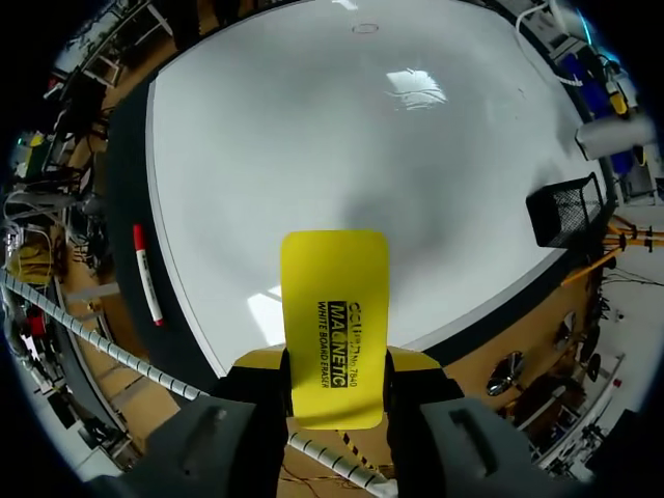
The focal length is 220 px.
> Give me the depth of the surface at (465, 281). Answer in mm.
about 209 millimetres
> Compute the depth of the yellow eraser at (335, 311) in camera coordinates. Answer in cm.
about 8.8 centimetres
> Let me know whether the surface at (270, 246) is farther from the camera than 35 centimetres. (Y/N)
N
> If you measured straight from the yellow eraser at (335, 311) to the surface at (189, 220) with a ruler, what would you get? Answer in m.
about 0.218 metres
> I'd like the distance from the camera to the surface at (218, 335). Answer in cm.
about 21.7 centimetres
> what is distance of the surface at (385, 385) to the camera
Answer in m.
about 0.085 metres
